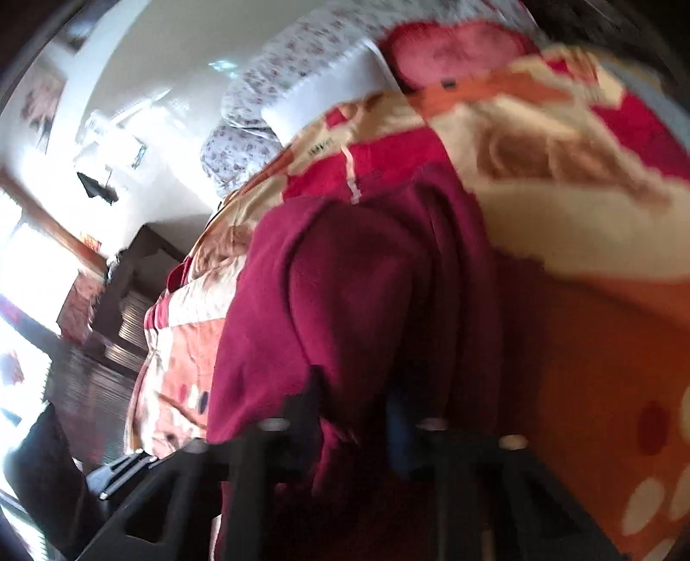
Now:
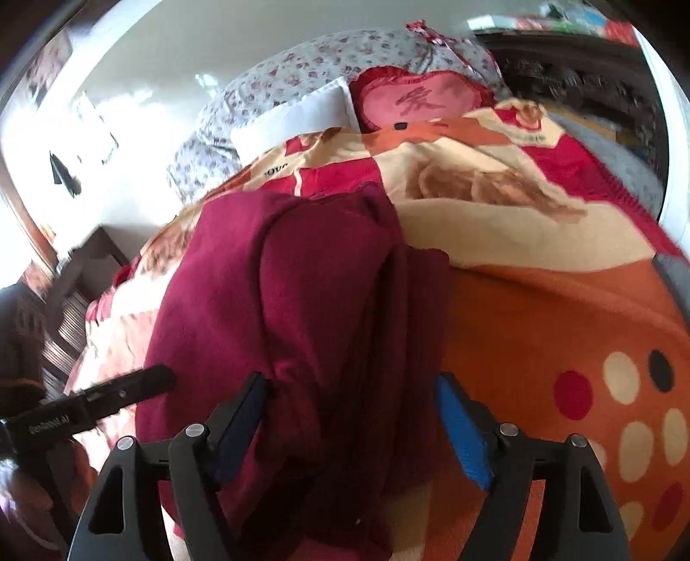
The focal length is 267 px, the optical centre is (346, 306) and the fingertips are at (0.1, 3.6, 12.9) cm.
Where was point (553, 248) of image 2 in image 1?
[648, 241]
